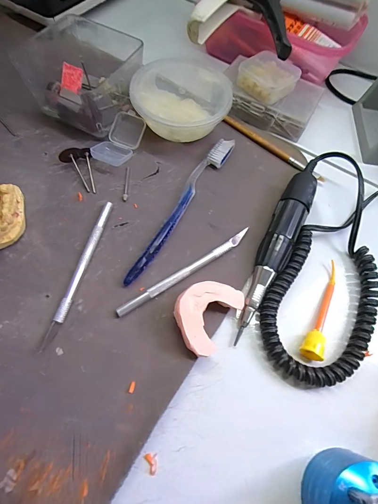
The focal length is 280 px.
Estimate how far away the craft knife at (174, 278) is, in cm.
24.1
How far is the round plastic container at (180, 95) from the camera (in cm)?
30.3
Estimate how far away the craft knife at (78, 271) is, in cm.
23.7
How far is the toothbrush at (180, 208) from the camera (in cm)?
26.9
